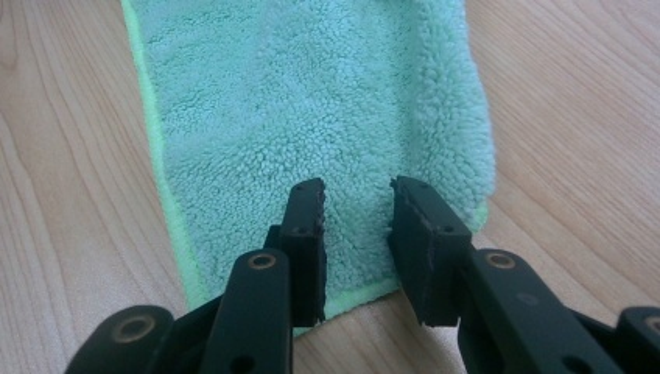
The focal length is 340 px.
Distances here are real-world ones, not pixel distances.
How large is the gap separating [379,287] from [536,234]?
5.8cm

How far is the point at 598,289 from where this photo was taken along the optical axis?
0.329ft

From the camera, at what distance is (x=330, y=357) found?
9.8 centimetres

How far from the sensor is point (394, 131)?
108mm

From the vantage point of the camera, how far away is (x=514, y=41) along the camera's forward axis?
0.145 metres

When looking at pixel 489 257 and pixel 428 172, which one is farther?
pixel 428 172

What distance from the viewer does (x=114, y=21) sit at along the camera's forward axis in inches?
6.72

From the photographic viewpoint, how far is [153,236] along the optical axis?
0.384ft

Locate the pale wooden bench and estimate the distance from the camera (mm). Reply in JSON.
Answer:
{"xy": [70, 194], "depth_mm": 128}

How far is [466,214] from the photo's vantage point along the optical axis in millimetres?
93

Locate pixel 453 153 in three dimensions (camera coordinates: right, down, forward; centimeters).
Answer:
(3.5, -0.9, 9.5)

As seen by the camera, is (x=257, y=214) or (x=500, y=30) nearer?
(x=257, y=214)

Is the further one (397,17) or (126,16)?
(126,16)

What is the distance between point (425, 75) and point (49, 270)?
0.469 ft

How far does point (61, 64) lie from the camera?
0.524 feet

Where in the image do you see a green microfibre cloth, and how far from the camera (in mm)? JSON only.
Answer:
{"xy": [312, 117], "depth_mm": 115}

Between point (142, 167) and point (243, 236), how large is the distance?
59mm

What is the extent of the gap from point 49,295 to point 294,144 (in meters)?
0.096

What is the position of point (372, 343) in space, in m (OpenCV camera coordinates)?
(0.013, 0.046, 0.099)
